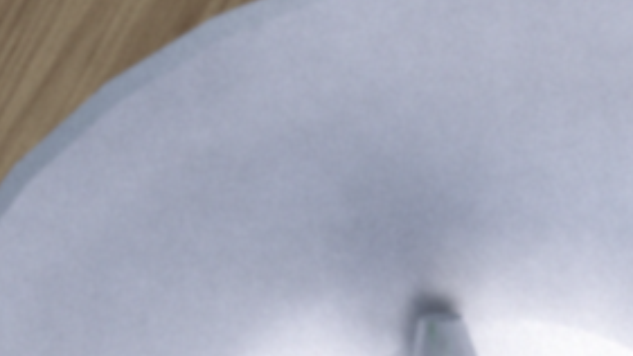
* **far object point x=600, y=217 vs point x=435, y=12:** Point x=600, y=217.
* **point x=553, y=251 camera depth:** 184 millimetres.
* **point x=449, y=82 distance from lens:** 164 millimetres.
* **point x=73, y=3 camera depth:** 200 millimetres.
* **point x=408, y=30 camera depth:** 153 millimetres.
